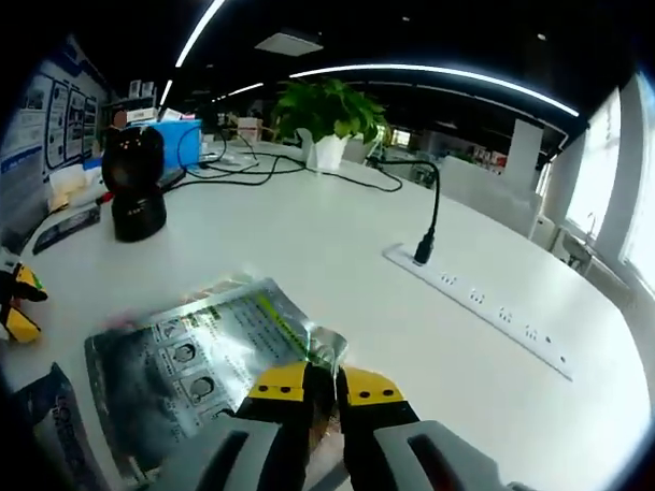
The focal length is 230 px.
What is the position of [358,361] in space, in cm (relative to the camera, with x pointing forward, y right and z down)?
(13.4, 2.0, 7.6)

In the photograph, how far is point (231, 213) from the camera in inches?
12.10

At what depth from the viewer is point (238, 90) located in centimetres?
436.1

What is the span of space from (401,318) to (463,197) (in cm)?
75.2

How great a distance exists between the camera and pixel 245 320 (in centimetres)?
13.1

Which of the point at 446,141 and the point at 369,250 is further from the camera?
the point at 446,141

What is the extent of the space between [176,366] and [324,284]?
0.461 feet

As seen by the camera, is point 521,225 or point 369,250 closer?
point 369,250

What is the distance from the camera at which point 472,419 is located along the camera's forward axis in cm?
9.1

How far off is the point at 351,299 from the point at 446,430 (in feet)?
0.482

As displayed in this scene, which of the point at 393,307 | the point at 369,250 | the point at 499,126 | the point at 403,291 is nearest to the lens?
the point at 393,307

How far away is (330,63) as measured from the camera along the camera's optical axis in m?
3.535

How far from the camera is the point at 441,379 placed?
0.401 ft

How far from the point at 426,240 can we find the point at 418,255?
21mm

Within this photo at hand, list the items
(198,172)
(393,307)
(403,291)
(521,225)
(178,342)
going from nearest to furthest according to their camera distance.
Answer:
(178,342), (393,307), (403,291), (198,172), (521,225)

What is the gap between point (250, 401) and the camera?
0.065 m

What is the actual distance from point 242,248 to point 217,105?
6071mm

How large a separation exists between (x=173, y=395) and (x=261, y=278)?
128 millimetres

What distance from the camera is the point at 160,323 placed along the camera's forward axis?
112mm

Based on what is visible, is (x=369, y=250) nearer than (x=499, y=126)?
Yes

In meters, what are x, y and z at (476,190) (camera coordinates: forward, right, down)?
(0.700, 0.553, -0.212)

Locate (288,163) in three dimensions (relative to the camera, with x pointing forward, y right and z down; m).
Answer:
(0.705, -0.127, -0.267)

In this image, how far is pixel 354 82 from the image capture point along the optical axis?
424.7 centimetres
